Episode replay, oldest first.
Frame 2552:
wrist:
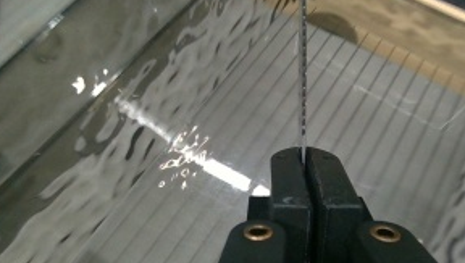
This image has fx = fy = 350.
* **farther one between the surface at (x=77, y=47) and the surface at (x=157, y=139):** The surface at (x=157, y=139)
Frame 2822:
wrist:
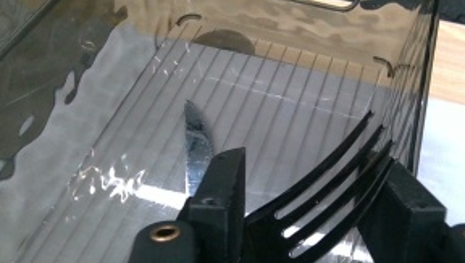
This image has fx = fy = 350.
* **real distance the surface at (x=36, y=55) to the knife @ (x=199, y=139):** 9 cm
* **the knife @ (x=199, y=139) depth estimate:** 20 cm
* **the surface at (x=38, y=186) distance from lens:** 18 cm
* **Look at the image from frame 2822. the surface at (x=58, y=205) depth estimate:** 19 cm
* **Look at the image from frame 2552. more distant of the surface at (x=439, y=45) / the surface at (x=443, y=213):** The surface at (x=439, y=45)
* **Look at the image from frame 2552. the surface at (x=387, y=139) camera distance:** 20 cm
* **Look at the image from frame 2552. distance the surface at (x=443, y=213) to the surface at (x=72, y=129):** 18 cm
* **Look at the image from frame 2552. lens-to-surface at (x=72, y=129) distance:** 13 cm
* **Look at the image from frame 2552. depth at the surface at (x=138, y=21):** 19 cm
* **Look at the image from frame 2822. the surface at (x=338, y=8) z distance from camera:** 21 cm
